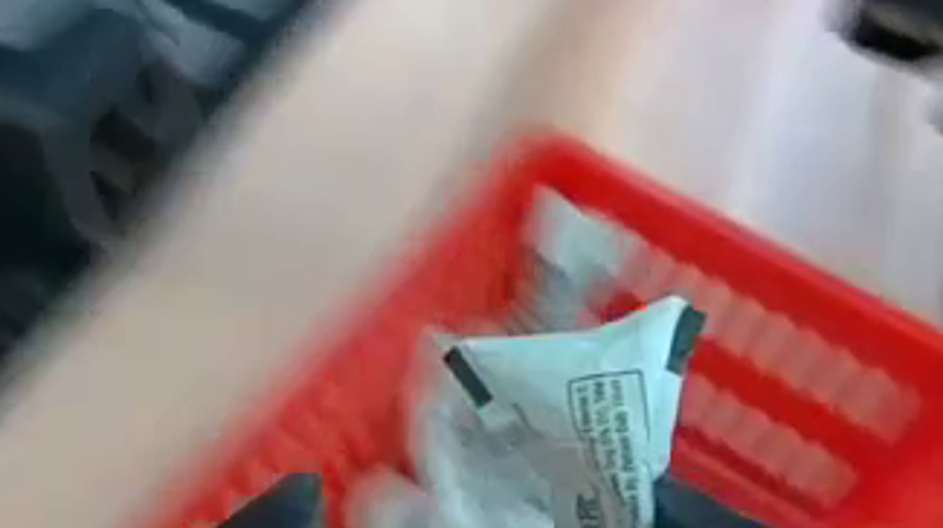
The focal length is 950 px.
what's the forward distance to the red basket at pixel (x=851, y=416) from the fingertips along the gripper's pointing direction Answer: 8.5 centimetres.
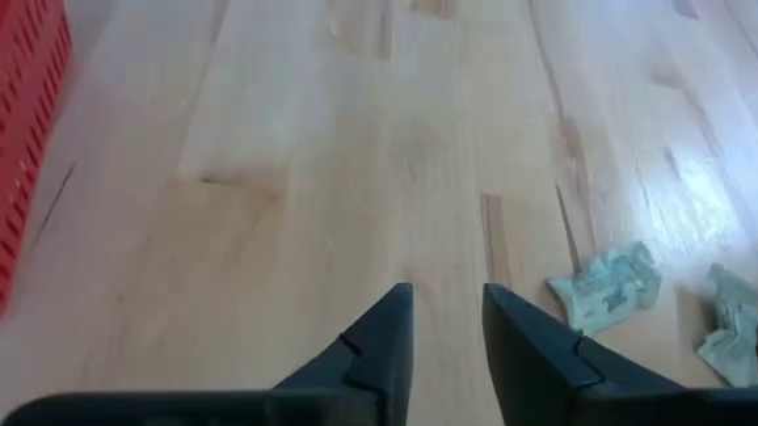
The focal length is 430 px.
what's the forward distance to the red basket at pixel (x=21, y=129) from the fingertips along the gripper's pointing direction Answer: 4.5 centimetres.
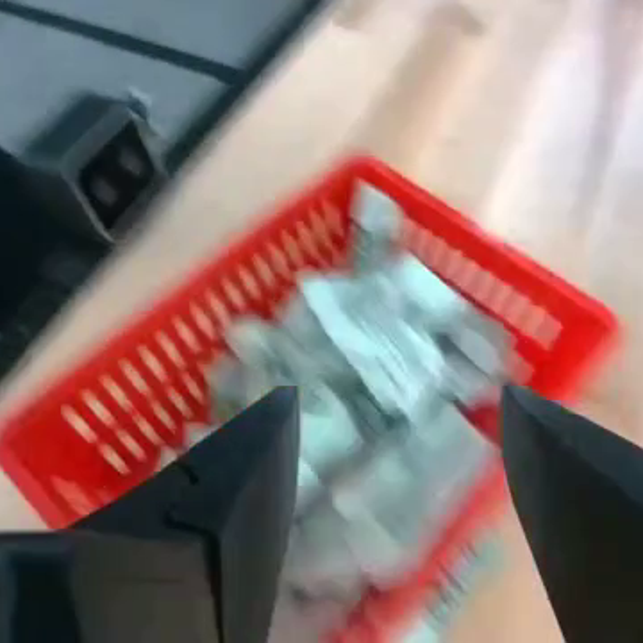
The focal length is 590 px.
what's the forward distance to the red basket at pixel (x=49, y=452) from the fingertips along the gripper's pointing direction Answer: 4.0 centimetres.
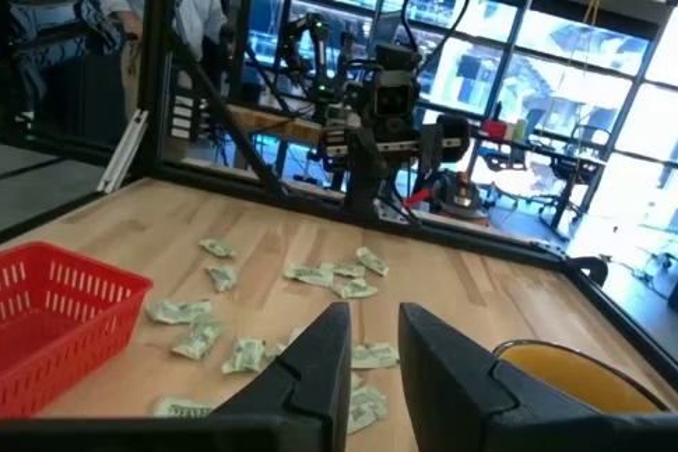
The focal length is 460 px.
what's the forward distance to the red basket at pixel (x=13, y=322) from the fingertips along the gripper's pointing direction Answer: 20.9 centimetres.
